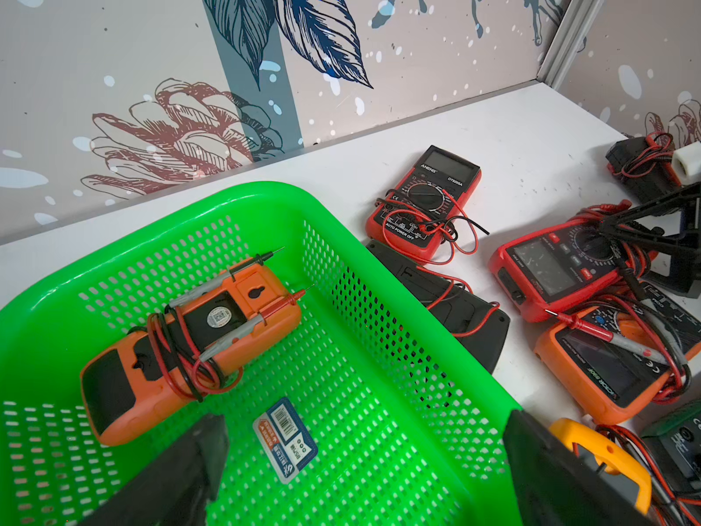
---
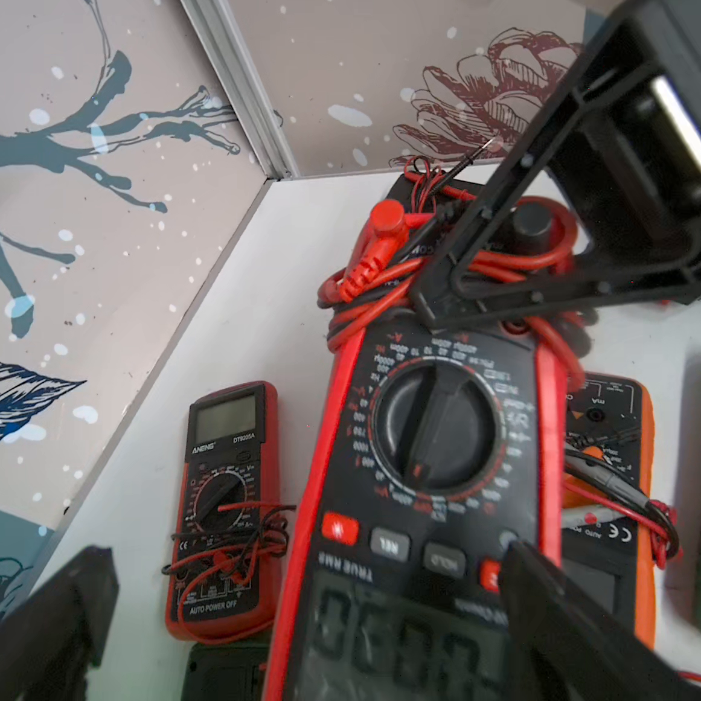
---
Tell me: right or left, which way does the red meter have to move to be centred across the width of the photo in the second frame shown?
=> right
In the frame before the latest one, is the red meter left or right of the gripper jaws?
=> right
